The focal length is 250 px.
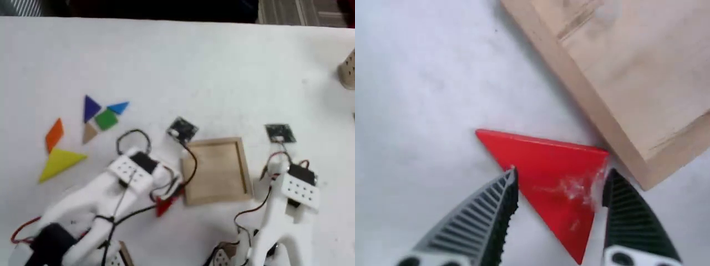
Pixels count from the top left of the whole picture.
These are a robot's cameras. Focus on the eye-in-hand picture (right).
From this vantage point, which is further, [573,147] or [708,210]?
[708,210]

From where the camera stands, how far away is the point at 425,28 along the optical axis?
133mm

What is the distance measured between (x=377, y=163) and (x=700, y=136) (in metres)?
0.187

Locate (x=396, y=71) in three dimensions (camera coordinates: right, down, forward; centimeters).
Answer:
(-7.4, -3.4, 13.7)

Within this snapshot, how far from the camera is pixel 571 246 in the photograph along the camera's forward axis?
0.146m

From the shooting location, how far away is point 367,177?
0.489ft

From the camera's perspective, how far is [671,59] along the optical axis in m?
0.133

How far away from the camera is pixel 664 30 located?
0.427 feet

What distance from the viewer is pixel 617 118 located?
0.140m

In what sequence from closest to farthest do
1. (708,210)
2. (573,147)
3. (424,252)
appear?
(424,252)
(573,147)
(708,210)

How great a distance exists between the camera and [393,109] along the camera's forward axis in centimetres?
14.1

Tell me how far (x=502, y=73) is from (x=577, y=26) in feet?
0.151

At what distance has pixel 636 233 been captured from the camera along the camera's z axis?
3.38 inches

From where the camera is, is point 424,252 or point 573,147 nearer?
point 424,252

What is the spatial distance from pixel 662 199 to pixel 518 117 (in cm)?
9.9

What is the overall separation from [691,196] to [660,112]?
56 mm

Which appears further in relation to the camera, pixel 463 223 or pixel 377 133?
pixel 377 133

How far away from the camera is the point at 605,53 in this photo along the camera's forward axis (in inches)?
5.23

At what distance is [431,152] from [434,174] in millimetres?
14

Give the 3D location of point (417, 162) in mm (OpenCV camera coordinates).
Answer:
(-67, 17, 147)

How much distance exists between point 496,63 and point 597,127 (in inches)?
2.57

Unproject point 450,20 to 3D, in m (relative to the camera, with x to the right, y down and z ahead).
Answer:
(-0.043, -0.059, 0.132)

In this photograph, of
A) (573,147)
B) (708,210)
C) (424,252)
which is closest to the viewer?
(424,252)
